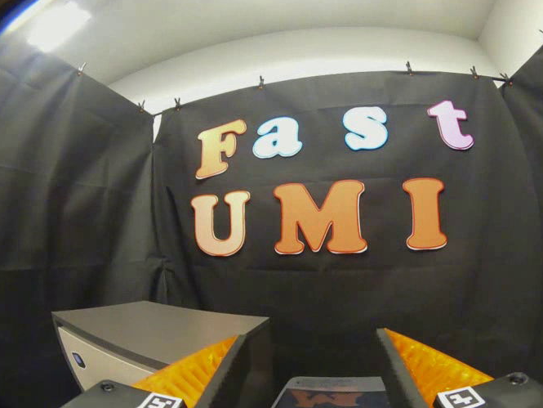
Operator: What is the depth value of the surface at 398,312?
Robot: Depth: 90.2cm.
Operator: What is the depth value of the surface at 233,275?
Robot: Depth: 120.7cm.
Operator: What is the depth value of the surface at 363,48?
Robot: Depth: 141.8cm.
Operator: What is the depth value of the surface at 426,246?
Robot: Depth: 92.9cm.
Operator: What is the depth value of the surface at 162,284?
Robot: Depth: 127.6cm.
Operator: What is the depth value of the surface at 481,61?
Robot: Depth: 111.7cm.
